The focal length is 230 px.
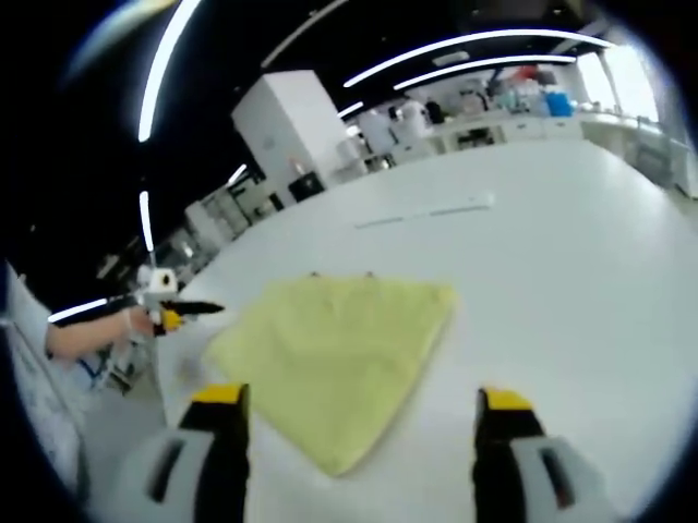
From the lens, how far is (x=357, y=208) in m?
0.636

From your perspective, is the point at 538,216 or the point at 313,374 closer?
the point at 313,374

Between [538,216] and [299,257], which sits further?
[299,257]

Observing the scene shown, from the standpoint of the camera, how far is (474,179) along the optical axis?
447 mm

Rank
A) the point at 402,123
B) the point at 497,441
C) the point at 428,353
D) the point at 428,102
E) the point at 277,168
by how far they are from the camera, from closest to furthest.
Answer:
the point at 497,441
the point at 428,353
the point at 402,123
the point at 277,168
the point at 428,102

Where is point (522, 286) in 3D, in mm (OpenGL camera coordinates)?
(160, -4, -182)

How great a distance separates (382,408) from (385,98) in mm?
6734

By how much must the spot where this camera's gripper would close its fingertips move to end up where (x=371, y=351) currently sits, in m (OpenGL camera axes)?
(0.000, -0.010, -0.080)

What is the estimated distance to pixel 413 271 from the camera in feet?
0.929

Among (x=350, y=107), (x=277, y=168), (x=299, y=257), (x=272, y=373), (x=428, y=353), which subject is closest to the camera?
(x=428, y=353)

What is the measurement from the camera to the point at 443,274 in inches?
10.00

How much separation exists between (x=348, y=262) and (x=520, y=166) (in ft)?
1.603

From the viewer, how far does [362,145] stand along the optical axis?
7.677 feet

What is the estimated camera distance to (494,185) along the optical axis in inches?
14.85

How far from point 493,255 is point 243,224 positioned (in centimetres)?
670.7

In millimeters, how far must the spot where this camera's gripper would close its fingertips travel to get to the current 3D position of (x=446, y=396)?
63

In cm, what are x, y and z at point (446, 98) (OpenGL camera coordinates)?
(220.2, 462.3, -406.8)

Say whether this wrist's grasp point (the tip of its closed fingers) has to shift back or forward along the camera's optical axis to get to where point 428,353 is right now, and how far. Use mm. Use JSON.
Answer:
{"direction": "forward", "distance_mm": 52}

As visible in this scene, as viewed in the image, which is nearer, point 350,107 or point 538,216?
point 538,216

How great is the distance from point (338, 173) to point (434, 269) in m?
2.909

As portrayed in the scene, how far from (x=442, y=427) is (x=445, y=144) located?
3.205 metres

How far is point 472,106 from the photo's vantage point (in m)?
3.804

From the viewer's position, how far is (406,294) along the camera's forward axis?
9.84 inches

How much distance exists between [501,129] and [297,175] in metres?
2.425

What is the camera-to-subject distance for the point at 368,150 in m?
2.353

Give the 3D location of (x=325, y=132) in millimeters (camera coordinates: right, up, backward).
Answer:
(-459, 2044, -2621)

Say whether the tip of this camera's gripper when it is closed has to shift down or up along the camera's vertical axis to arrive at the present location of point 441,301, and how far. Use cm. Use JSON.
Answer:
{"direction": "up", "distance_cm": 3.6}
